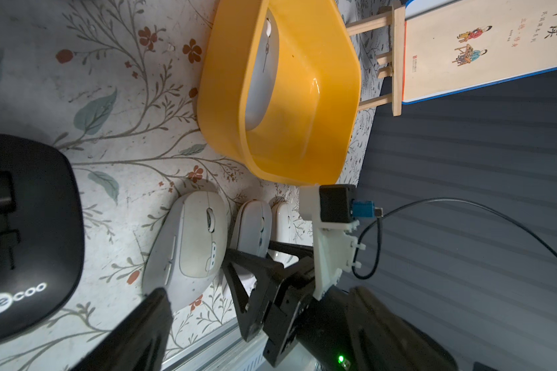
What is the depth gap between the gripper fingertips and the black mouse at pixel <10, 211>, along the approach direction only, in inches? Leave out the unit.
0.7
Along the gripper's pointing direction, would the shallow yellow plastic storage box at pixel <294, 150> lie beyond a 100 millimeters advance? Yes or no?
yes
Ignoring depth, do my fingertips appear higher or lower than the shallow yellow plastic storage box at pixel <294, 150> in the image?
lower
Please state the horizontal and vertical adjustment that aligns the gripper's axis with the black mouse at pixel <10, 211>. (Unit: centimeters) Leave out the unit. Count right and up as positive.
(-10.7, 3.0)
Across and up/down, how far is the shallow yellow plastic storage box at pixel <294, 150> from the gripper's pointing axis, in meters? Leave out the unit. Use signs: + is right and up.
(0.055, -0.033)
